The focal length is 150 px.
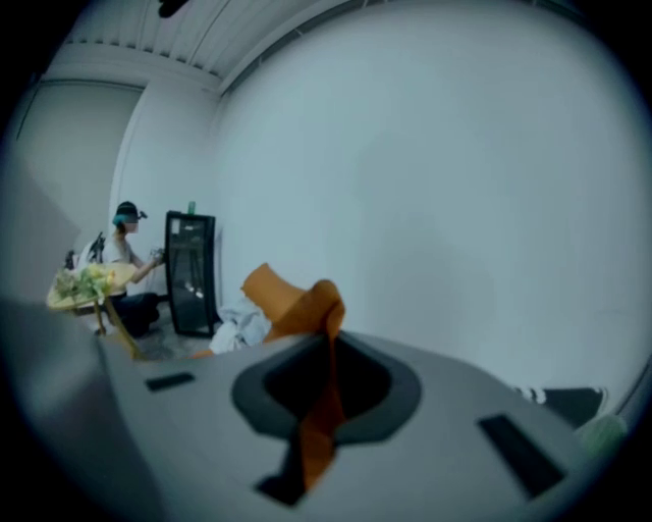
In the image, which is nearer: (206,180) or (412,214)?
(412,214)

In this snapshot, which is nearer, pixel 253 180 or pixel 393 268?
pixel 393 268

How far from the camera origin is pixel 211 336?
3.464ft

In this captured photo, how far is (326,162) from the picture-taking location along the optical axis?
0.53 m

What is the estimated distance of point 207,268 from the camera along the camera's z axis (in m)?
0.99

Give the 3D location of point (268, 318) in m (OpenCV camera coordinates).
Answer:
(-0.217, 0.221, 0.497)

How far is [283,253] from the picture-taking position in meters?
0.66

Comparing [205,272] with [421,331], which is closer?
[421,331]

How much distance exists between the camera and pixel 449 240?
0.34m

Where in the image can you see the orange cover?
(305, 306)

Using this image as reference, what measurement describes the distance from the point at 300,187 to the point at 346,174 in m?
0.21

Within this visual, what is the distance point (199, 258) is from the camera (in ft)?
3.15

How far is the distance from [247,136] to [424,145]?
1.15m

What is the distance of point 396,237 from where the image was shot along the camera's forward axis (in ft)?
1.35

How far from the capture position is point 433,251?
36.1 cm

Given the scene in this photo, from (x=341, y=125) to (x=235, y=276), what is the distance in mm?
1040

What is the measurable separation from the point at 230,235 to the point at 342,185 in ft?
2.89

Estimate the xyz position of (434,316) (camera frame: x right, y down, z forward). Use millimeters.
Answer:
(286, 166, 357)
